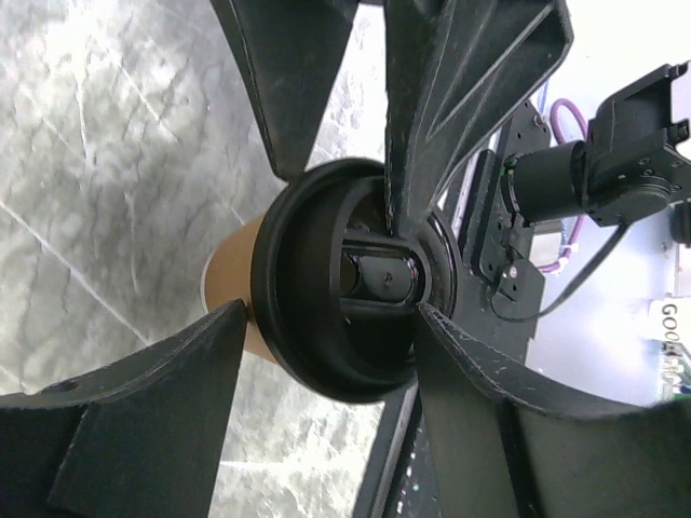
### depth of the point at (16,365)
It's roughly 16.2cm from the lens.

### Any idea how far the point at (323,358) is from the point at (526,313)?
About 31.1cm apart.

### So how far away from us is the point at (486,289) in this picture?
About 35.6cm from the camera.

### i need the depth for the point at (613,40)
Maybe 53.3cm.

### What is the depth value of the point at (565,153)?
33.8cm or so.

### how far behind the point at (323,358), depth-wise, is the point at (526,313)?
About 25.7cm further away.

### Estimate the real-world distance between the point at (16,365) and the point at (613,40).
About 68.1cm, straight-line.

### What's the as-the-crow-flies distance from the point at (486,289) to the point at (565,153)?
That's roughly 12.6cm.

